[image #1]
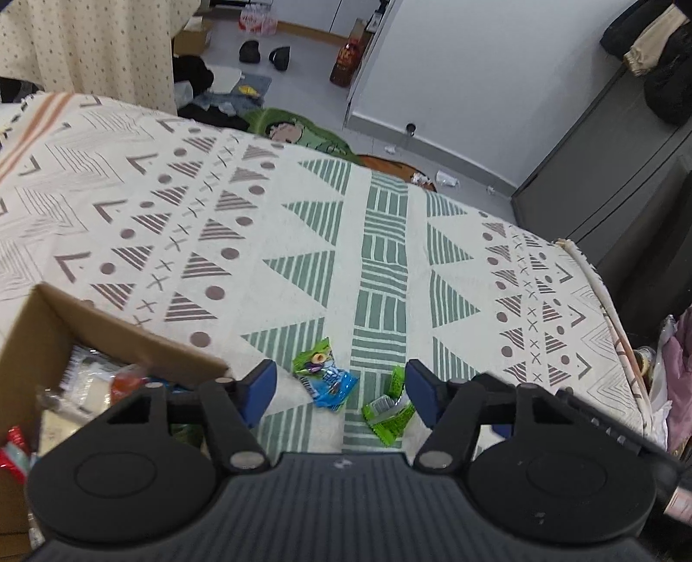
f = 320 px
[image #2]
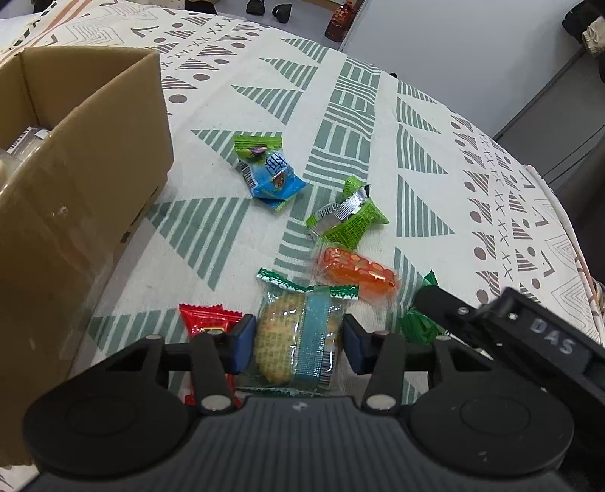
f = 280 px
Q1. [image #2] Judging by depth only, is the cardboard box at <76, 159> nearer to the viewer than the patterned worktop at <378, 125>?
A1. Yes

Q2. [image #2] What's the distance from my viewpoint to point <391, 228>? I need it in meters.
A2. 0.216m

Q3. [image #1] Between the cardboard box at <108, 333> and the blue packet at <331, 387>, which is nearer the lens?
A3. The cardboard box

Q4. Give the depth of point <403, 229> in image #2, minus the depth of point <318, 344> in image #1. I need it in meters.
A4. -0.046m

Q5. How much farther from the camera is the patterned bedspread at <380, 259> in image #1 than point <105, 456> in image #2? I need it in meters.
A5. 0.321m

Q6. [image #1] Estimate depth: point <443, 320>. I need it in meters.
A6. 0.336m

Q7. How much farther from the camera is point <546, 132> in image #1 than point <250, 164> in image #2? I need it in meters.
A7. 0.919m

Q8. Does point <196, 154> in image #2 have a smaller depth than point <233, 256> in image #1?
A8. Yes

